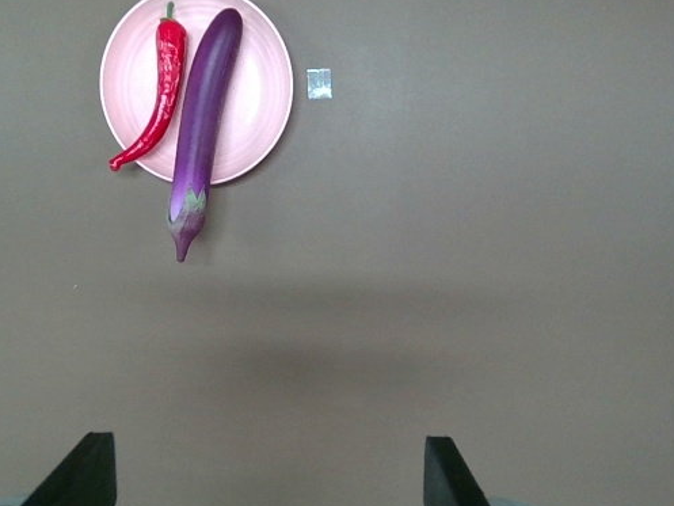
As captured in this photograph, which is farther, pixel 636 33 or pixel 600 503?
pixel 600 503

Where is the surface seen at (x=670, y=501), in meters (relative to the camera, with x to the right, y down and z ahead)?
(0.367, 0.273, 0.601)

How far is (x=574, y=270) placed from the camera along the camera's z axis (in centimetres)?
56.5

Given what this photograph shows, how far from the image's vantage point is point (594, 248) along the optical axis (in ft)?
1.844

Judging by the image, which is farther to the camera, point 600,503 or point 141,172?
point 600,503

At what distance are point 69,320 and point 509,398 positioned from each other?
49.5cm

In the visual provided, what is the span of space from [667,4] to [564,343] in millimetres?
352

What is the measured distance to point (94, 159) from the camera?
1.803 ft

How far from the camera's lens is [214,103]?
0.506 meters

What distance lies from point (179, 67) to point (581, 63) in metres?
0.402

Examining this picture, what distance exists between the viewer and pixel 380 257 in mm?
564

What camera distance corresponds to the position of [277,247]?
56.2 cm

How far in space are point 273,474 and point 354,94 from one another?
1.412ft

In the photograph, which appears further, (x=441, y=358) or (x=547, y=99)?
(x=441, y=358)

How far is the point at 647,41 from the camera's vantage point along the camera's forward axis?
53.2cm

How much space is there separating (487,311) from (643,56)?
0.297 m

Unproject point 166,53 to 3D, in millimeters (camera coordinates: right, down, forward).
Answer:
(-170, -199, 510)

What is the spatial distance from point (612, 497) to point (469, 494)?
0.595 meters

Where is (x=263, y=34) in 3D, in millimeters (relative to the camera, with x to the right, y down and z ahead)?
(-74, -219, 519)

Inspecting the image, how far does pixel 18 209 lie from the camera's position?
0.557 m

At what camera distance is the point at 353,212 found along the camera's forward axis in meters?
0.557
